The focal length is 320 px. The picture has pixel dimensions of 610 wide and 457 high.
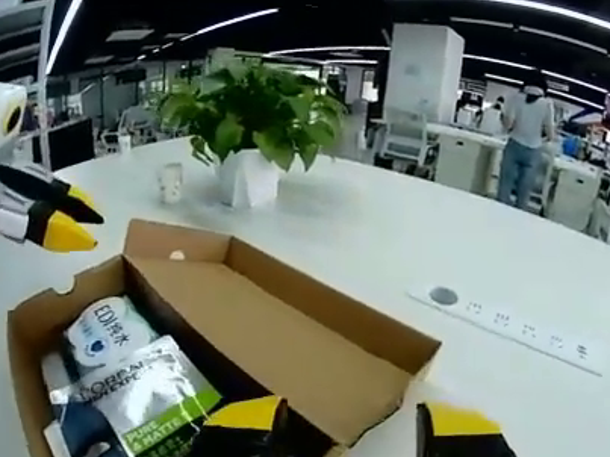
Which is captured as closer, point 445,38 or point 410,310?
point 410,310

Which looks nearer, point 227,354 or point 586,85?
point 227,354

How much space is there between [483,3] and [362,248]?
4.881m

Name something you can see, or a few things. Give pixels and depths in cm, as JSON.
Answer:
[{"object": "socket panel", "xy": [510, 318], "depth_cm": 34.5}, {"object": "box", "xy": [291, 333], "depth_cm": 27.3}, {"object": "potted plant", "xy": [248, 114], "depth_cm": 56.3}, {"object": "small white cup", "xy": [170, 182], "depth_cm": 69.0}, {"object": "pouch", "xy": [140, 394], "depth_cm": 17.6}]

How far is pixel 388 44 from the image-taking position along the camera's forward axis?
499.6 centimetres

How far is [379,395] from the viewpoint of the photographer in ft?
0.660

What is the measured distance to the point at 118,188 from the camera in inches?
32.79

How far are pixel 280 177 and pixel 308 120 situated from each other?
317 mm

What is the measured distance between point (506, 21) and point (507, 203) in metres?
3.564

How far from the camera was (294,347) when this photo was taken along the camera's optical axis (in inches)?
9.72

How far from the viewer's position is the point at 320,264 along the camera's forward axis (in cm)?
47.0

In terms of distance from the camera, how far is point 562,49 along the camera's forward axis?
11.593ft

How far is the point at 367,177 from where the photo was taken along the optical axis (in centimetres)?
93.4

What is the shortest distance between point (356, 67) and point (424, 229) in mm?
5903

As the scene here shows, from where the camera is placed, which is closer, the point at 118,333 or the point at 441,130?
the point at 118,333

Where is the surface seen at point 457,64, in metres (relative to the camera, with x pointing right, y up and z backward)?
(2.579, 3.007, -4.682)

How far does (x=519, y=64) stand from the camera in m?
4.416

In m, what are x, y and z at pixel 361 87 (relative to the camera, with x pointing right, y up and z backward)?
(0.991, 2.733, -5.647)
